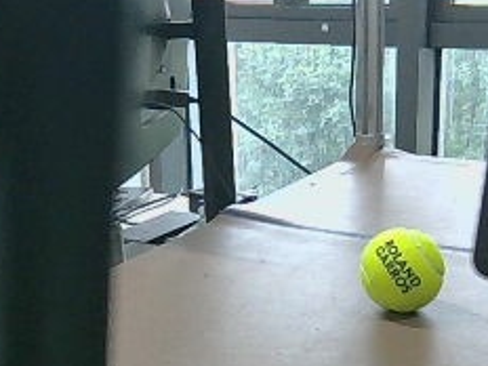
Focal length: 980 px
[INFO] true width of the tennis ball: 3 inches
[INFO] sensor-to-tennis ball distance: 30 inches
